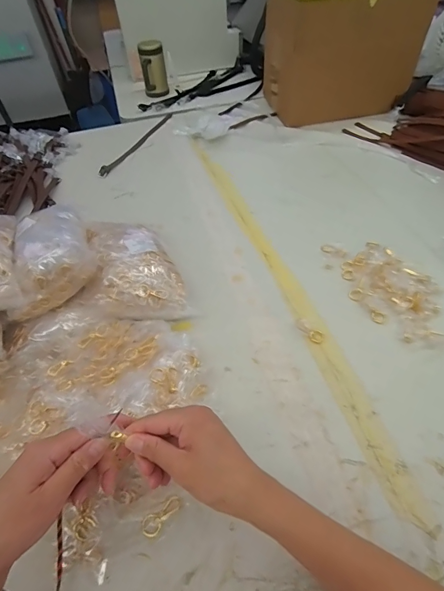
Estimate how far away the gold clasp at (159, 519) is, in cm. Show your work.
Endpoints: (176, 496), (143, 535)
Real size ≈ 5.9 cm
Size in the image = √((176 - 143)² + (535 - 496)²) = 51 px
Focal length ≈ 350 px
Distance = focal length · real size / size in the image = 350 · 5.9 / 51 = 40.5 cm
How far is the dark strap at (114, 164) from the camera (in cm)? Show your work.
Endpoints: (99, 175), (171, 113)
Real size ≈ 27.6 cm
Size in the image = √((171 - 99)² + (175 - 113)²) = 95 px
Distance = focal length · real size / size in the image = 350 · 27.6 / 95 = 101.7 cm
